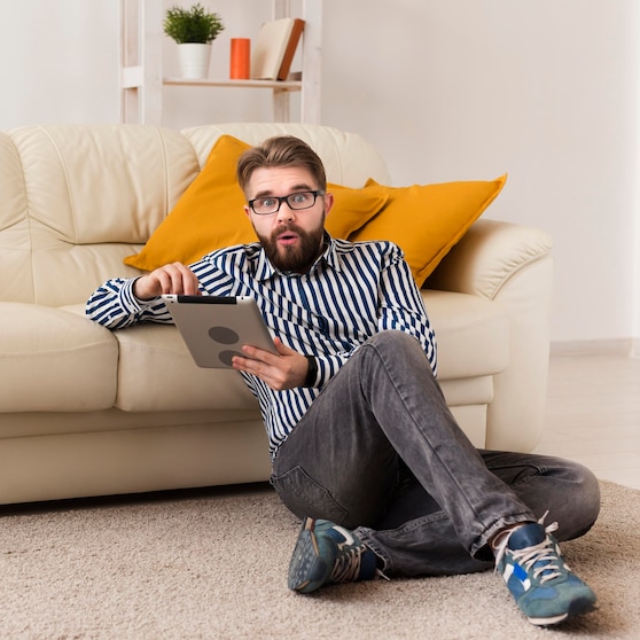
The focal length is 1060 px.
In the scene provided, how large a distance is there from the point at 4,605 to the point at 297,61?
284cm

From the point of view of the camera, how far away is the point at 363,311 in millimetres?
2059

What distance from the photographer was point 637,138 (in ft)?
15.6

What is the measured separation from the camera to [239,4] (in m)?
4.05

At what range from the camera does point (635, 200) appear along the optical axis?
4778mm

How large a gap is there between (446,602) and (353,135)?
1.76 meters

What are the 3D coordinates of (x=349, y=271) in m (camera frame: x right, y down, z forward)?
(0.06, -0.10, 2.08)

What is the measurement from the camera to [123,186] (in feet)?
9.32

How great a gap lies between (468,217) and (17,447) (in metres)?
1.25

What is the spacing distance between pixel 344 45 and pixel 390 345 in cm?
271

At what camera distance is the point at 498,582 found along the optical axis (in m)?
1.82

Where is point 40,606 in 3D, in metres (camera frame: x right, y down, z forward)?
(-0.45, 0.46, 1.71)

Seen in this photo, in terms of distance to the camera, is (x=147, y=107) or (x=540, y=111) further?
(x=540, y=111)

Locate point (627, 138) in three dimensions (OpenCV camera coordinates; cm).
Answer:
(137, -81, 473)

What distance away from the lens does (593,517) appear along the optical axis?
1918 millimetres

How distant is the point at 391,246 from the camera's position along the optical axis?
82.9 inches

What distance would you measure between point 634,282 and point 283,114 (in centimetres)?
187

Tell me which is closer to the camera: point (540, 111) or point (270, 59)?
point (270, 59)

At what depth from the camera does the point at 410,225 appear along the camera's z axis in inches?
106

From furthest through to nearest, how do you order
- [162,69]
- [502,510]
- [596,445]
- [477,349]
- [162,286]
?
[162,69] → [596,445] → [477,349] → [162,286] → [502,510]

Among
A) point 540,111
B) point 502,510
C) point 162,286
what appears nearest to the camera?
point 502,510

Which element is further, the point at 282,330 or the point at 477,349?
the point at 477,349

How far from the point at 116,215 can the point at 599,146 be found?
8.58 feet
